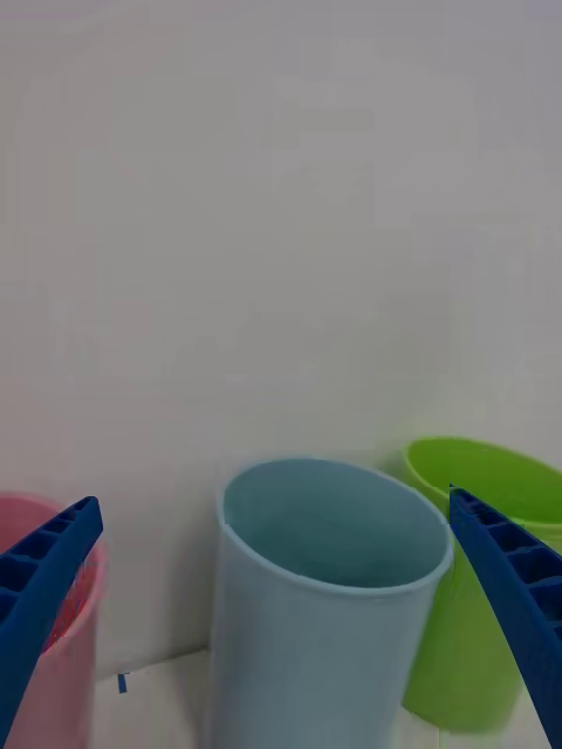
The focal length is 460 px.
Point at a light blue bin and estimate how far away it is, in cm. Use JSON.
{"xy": [316, 632], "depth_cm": 26.2}
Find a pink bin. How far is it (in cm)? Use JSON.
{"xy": [63, 679], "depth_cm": 21.0}
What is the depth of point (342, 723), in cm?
28.8
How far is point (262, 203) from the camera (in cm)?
34.1
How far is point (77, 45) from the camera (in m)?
0.271
